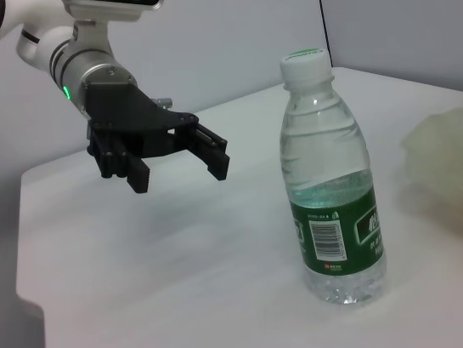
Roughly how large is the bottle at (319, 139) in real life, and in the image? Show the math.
Real size ≈ 18.0 cm
Edge pixels: (302, 50), (353, 303)
Size in the image = √((353 − 302)² + (303 − 50)²) = 258 px
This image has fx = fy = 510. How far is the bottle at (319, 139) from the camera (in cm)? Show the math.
Distance from the camera = focal length × real size / size in the image = 510 × 18.0 / 258 = 35.6 cm
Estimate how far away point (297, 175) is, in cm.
33.9
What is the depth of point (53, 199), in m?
0.691
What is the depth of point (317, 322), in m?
0.359
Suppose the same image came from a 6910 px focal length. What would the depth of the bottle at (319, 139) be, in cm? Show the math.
Distance from the camera = focal length × real size / size in the image = 6910 × 18.0 / 258 = 482.1 cm
